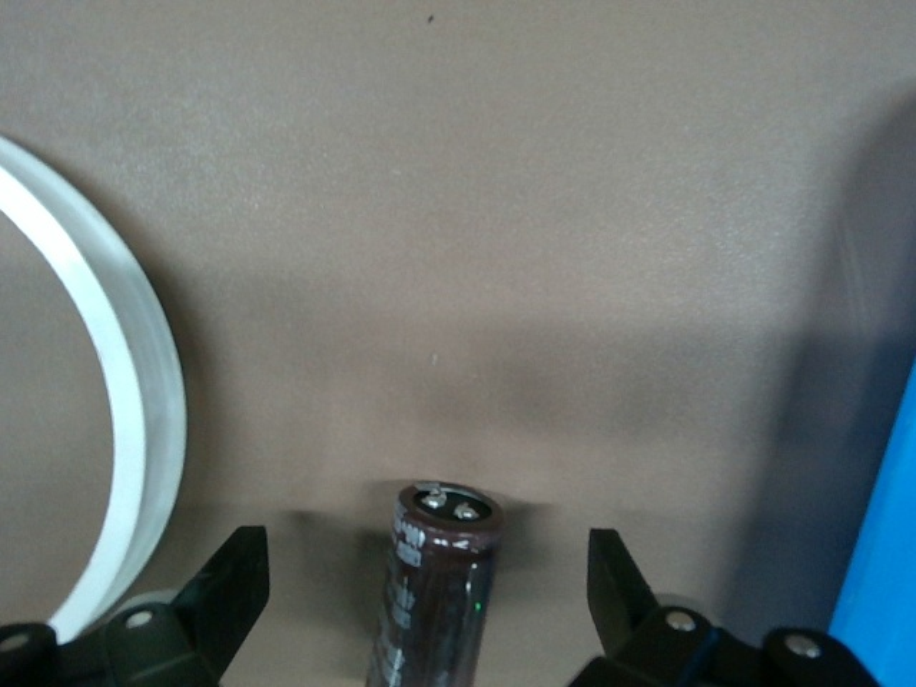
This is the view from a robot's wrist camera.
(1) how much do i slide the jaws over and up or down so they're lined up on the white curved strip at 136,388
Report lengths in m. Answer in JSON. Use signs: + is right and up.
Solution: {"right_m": -0.065, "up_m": 0.056}
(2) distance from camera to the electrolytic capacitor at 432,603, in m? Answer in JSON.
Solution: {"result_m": 0.132}
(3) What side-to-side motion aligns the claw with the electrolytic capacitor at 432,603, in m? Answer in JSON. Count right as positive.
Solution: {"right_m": 0.003}
